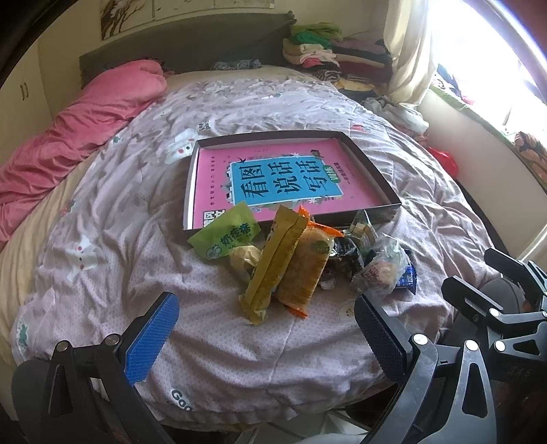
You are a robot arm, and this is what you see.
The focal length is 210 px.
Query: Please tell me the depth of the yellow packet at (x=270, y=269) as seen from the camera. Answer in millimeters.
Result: around 193 mm
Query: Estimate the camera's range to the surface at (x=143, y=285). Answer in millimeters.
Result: around 193 mm
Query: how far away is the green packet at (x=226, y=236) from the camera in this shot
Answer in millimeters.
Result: around 233 mm
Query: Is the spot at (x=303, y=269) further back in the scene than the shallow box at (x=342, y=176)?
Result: no
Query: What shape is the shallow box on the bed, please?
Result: The shallow box is rectangular.
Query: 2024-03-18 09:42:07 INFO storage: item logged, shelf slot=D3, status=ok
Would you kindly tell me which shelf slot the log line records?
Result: The log line records shelf slot D3.
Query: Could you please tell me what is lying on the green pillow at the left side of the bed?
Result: The pillow there is pink, with nothing on it.
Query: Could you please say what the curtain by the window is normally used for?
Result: Blocking light and giving privacy.
